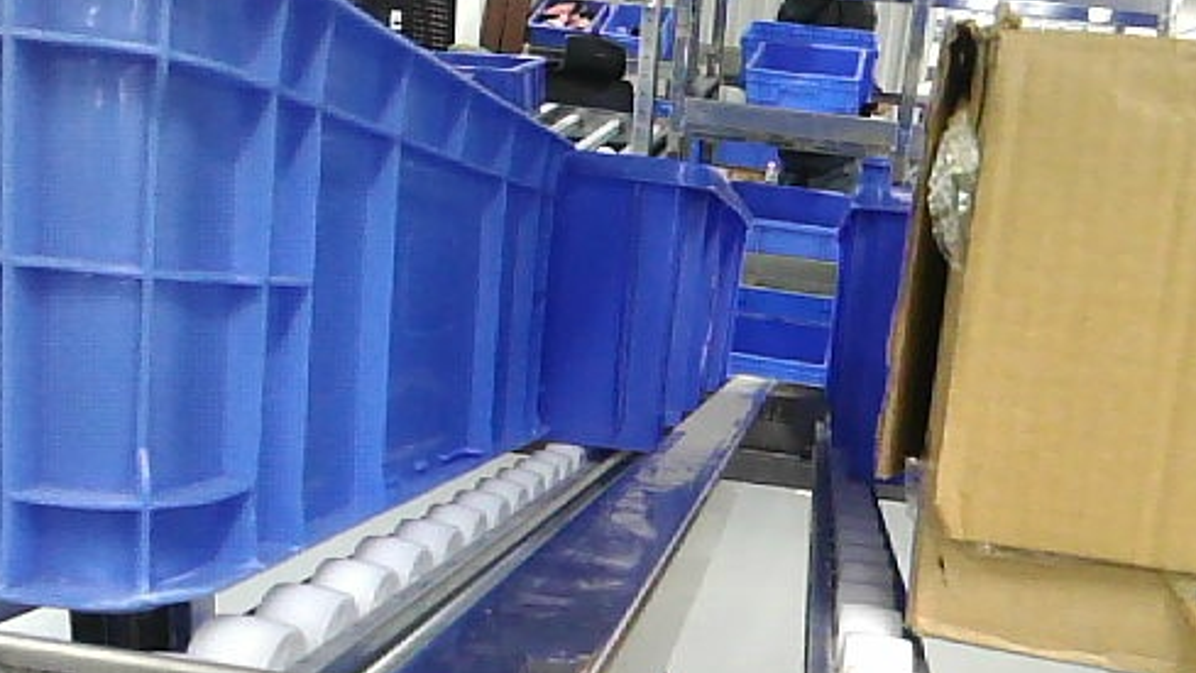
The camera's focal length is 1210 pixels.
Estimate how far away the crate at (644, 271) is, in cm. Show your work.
True span: about 16.9 cm
Edge pixels: (626, 447), (657, 159)
Span in the image = sqrt((657 - 626)^2 + (447 - 159)^2) = 290 px
Distance = focal length * true span / span in the image = 1210 * 16.9 / 290 = 70.5 cm
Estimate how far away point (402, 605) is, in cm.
42.1
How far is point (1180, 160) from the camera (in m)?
0.373
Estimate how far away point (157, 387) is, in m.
0.309
